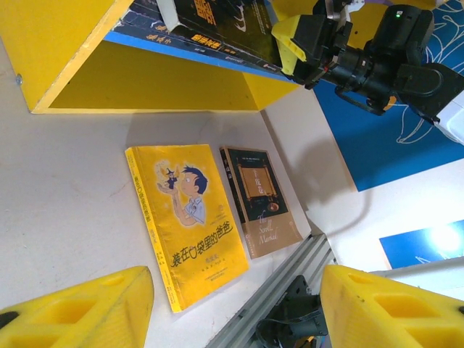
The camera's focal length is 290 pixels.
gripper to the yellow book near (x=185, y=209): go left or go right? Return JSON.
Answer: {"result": "left"}
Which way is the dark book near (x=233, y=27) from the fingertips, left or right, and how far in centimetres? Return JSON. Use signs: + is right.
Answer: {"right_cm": -0.3}
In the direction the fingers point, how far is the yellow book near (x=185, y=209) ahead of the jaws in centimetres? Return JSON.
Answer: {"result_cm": 26.1}
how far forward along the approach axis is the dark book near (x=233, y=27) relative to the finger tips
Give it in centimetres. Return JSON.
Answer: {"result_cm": 27.7}
